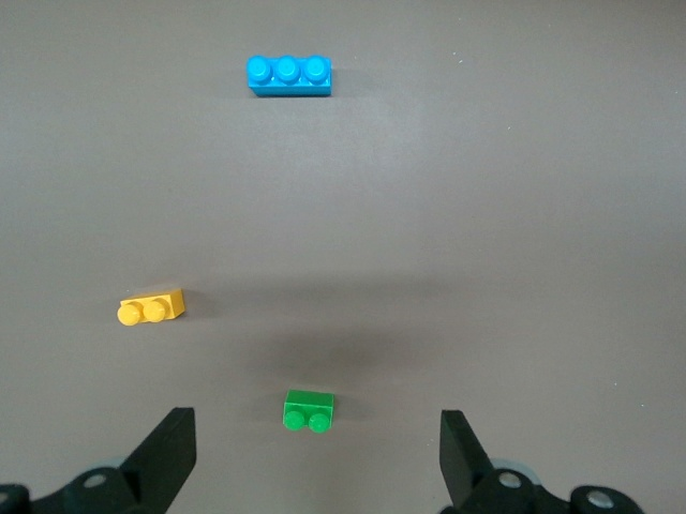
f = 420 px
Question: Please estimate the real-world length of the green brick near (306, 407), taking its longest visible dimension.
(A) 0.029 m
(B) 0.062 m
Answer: B

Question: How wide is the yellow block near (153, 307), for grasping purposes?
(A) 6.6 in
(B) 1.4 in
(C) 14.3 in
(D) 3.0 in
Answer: B

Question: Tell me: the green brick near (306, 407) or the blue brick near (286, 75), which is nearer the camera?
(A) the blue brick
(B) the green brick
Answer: A

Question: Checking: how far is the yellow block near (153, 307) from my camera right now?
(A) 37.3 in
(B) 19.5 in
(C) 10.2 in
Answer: B

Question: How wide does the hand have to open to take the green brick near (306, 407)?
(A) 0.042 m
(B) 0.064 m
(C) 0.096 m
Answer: A

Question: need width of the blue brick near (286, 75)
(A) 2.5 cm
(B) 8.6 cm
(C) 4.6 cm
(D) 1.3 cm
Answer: C

